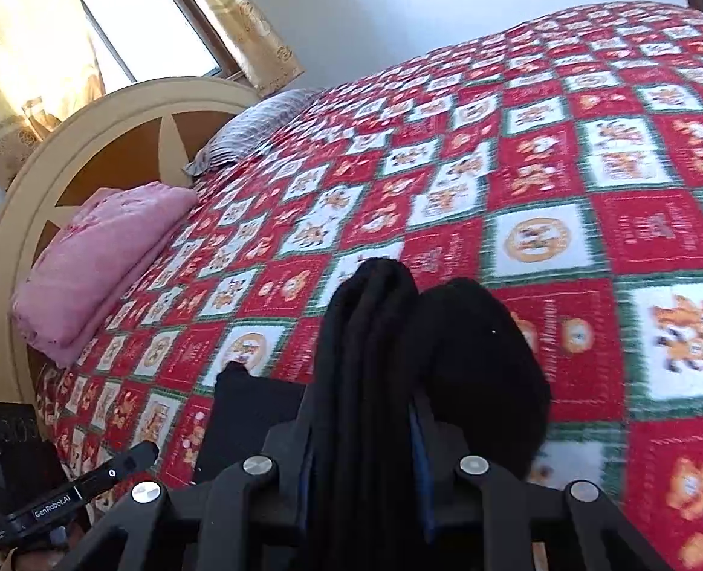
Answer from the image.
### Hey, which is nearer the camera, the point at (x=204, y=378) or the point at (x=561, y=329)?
The point at (x=561, y=329) is closer.

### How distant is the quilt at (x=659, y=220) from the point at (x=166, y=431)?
I get 472 millimetres.

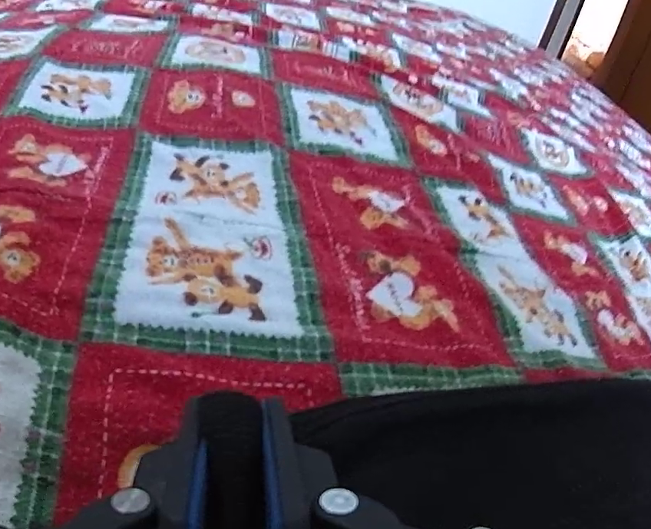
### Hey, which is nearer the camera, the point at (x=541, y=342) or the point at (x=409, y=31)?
The point at (x=541, y=342) is closer.

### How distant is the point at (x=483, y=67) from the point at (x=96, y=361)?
I get 791 millimetres.

